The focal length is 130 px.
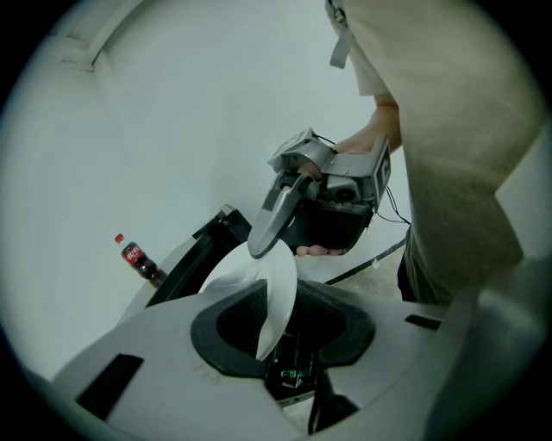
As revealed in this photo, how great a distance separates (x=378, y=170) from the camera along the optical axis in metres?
0.10

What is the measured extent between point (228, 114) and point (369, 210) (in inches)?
25.21

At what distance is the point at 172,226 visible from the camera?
2.009 feet

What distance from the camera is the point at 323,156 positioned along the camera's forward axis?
12.6cm

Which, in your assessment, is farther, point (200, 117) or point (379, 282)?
point (379, 282)

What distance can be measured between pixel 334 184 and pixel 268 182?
0.50 meters

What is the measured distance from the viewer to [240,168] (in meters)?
0.56

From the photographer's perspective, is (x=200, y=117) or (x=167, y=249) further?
(x=167, y=249)

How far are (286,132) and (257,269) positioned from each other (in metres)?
0.58

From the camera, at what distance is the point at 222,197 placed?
1.991 feet

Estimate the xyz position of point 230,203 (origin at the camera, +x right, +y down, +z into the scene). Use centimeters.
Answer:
(-24.1, -8.1, 62.2)

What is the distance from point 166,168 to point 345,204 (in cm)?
79.4

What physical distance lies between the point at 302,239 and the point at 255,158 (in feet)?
1.69

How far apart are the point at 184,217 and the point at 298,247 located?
2.384 feet

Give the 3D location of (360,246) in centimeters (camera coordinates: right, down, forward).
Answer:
(58.6, 19.6, 84.6)

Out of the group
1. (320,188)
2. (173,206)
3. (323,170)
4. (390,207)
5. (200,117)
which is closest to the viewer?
(323,170)

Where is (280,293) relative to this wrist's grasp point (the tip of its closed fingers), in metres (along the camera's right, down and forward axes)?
(-0.007, 0.007, -0.011)

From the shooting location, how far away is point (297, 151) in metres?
0.14

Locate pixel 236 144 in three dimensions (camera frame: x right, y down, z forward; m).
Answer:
(-0.188, -0.336, 0.514)

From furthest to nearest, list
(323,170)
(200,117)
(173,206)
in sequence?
1. (173,206)
2. (200,117)
3. (323,170)

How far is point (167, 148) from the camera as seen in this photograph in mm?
476

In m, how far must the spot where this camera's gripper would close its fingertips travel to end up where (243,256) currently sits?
0.06

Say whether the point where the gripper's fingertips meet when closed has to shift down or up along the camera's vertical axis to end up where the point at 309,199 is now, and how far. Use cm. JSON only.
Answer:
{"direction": "up", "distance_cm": 7.7}

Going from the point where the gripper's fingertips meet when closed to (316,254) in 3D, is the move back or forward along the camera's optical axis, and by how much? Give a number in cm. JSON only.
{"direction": "forward", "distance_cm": 2.7}

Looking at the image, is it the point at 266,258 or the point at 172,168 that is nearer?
the point at 266,258

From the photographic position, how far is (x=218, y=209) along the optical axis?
631 millimetres

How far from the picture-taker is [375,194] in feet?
0.35
